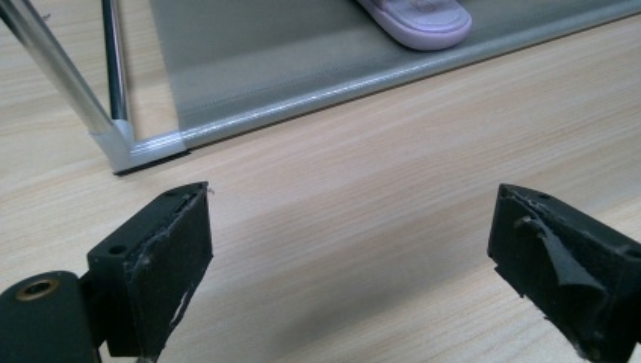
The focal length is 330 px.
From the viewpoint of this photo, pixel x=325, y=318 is 12.8 cm away.
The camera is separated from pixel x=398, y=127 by 18.1 cm.
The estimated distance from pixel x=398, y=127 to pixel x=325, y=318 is 10.7 cm.
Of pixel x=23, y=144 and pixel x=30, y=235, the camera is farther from pixel x=23, y=144.
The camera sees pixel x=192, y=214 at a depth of 8.5 cm.
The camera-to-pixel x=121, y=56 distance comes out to 20.9 cm.
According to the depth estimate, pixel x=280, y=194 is 15.9 cm from the camera.
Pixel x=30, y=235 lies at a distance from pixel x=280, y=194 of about 11.4 cm.
